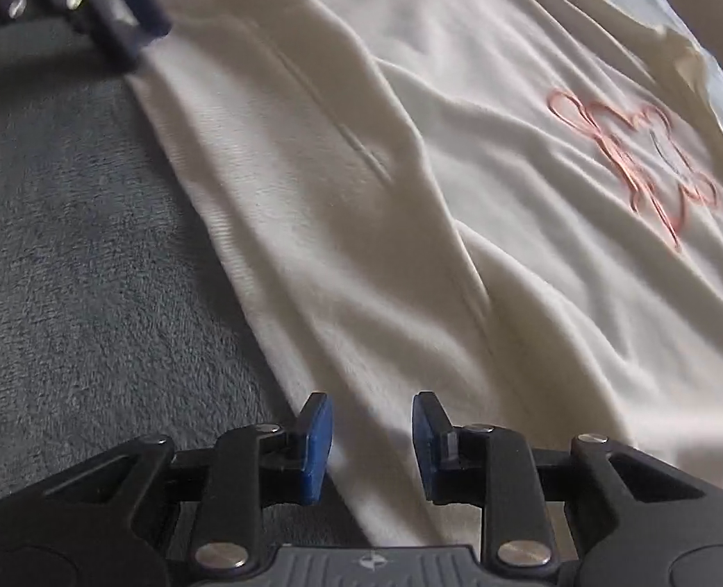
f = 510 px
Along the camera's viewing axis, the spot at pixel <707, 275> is 29.0 centimetres out.
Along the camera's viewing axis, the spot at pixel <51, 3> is 15.3 centimetres out.
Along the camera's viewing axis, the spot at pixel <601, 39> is 38.7 centimetres out.
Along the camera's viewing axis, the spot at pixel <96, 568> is 5.1 centimetres out.
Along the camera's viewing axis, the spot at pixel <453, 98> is 25.6 centimetres out.
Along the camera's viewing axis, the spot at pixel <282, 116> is 21.3 centimetres out.
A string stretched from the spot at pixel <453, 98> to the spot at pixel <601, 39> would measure 24.6 centimetres.
